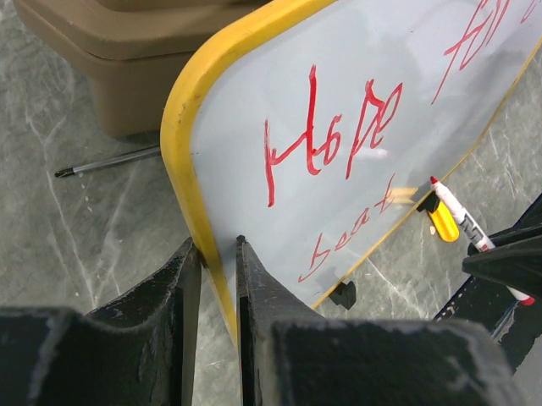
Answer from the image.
I need to know: is pixel column 434, row 170 nearer the camera than pixel column 58, row 119 is?
[1] Yes [2] No
2
Distance of pixel column 237, row 150 from the lens?
[1] 0.106 metres [2] 0.051 metres
1
If I'm looking through this camera, how far away is pixel column 51, row 297?
[1] 0.122 metres [2] 0.260 metres
2
Does the camera see pixel column 83, row 182 from a shorter distance than pixel column 389, row 288?
[1] No [2] Yes
2
What distance is there between pixel column 434, row 170 and pixel column 510, row 130?
[1] 0.252 metres [2] 0.546 metres
1
Estimate depth: pixel column 510, row 130.
[1] 0.282 metres [2] 0.509 metres
2
